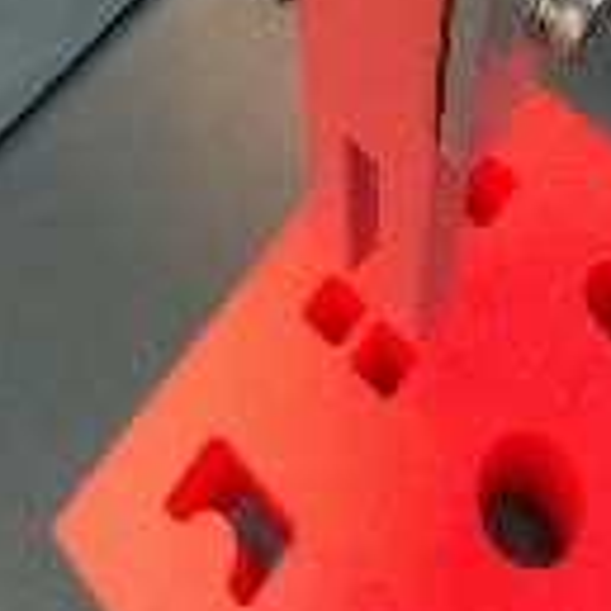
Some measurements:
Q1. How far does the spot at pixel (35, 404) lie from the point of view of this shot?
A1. 34.0 centimeters

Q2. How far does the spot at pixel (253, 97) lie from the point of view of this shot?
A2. 39.0 centimeters

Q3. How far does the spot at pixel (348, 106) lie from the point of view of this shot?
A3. 15.4 centimeters

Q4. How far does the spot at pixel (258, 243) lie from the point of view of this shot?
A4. 35.7 centimeters

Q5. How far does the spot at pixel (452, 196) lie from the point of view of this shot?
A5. 15.5 centimeters

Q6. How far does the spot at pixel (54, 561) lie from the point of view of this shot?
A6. 31.4 centimeters

